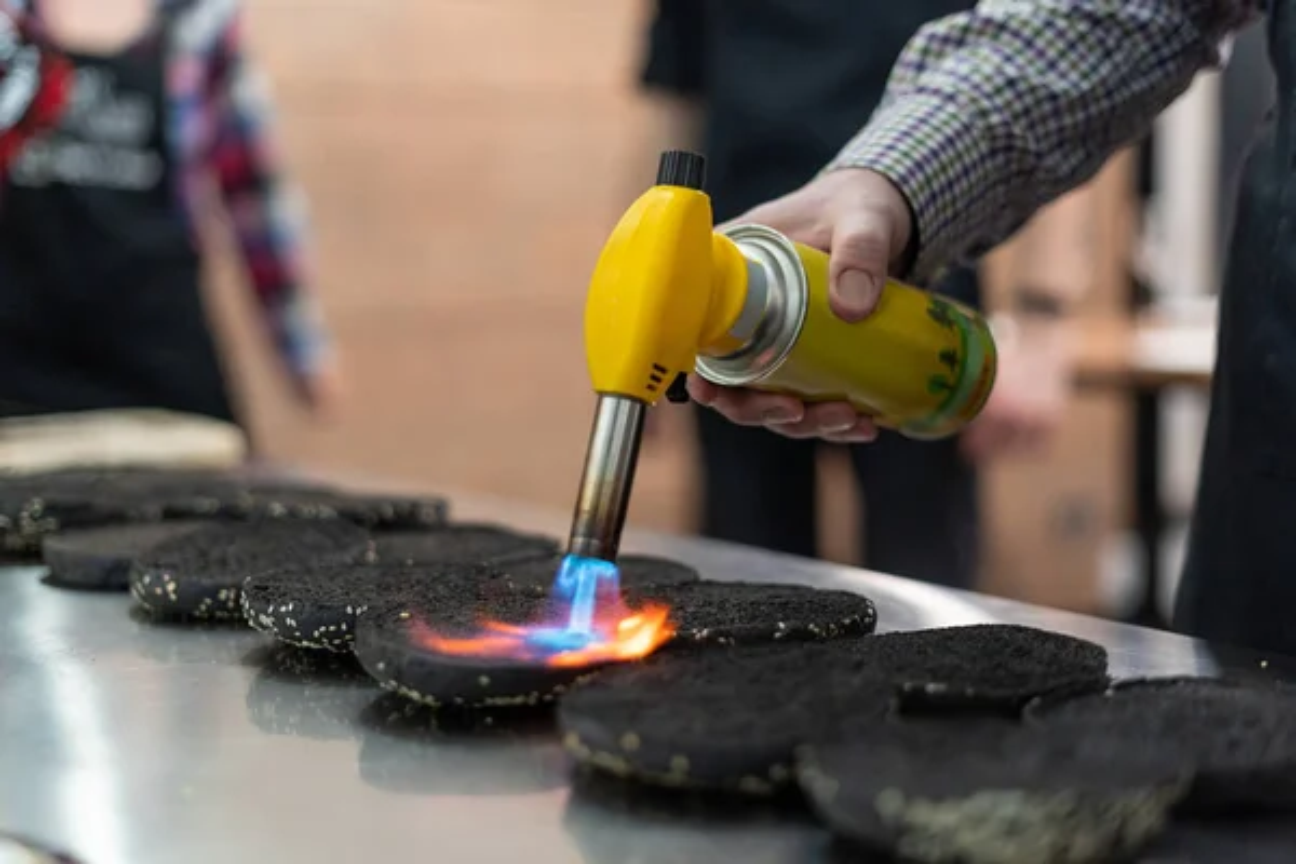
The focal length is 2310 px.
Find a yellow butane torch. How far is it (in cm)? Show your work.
Position in the image: (750, 338)
Endpoints: (586, 338), (992, 342)
Span in pixels = √((992 - 586)² + (342 - 338)²) = 406 px
True span ≈ 17.3 cm
Depth = focal length × true span / span in pixels = 2310 × 17.3 / 406 = 98.4 cm
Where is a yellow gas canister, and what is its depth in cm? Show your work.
Position in the image: (858, 357)
Endpoints: (744, 307), (990, 389)
Span in pixels = √((990 - 744)² + (389 - 307)²) = 259 px
True span ≈ 11.9 cm
Depth = focal length × true span / span in pixels = 2310 × 11.9 / 259 = 106.1 cm
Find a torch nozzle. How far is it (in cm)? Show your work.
Position in the image: (608, 478)
Endpoints: (590, 556), (623, 396)
Span in pixels = √((623 - 590)² + (556 - 396)²) = 163 px
True span ≈ 6.6 cm
Depth = focal length × true span / span in pixels = 2310 × 6.6 / 163 = 93.5 cm
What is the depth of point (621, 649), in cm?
92.1
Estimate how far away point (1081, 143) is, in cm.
120.4
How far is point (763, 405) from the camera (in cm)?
109.6
